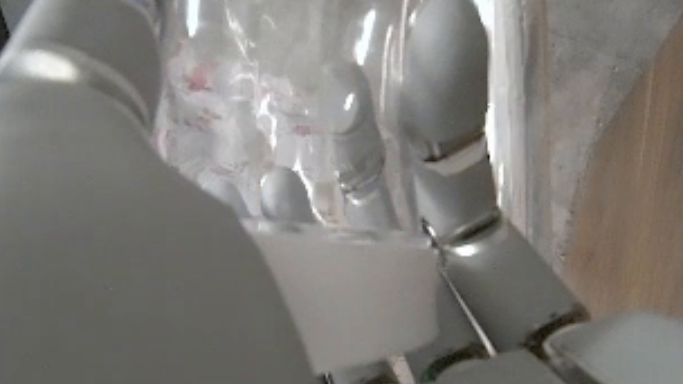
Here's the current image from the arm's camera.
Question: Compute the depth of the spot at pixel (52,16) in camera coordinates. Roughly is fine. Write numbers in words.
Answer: Seven centimetres.

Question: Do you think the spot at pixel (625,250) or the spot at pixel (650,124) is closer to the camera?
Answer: The spot at pixel (625,250).

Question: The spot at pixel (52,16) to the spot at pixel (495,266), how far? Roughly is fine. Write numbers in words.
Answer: Nine centimetres.

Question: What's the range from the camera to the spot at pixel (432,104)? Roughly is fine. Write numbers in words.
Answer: Ten centimetres.

